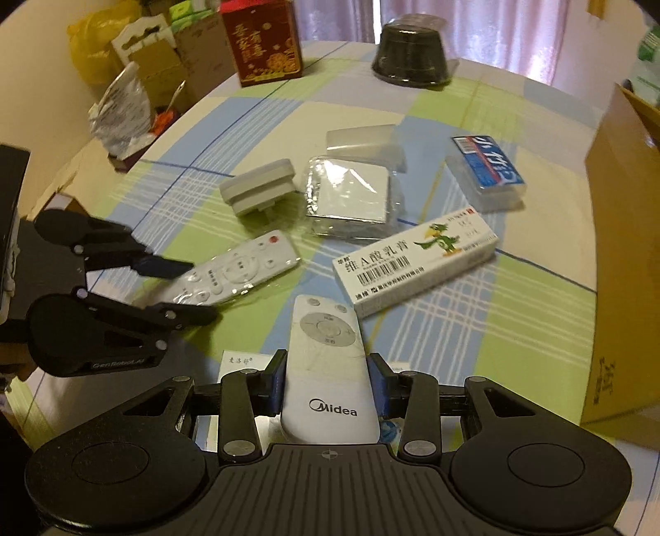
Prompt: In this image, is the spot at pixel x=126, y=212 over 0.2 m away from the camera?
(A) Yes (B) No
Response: (A)

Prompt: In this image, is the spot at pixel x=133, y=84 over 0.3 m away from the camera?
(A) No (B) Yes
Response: (B)

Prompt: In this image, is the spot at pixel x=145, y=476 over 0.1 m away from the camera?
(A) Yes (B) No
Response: (B)

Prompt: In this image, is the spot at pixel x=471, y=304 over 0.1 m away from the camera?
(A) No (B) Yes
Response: (B)

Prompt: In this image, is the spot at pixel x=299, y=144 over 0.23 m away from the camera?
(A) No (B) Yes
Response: (B)

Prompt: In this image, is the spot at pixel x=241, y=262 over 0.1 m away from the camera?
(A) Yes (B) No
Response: (A)

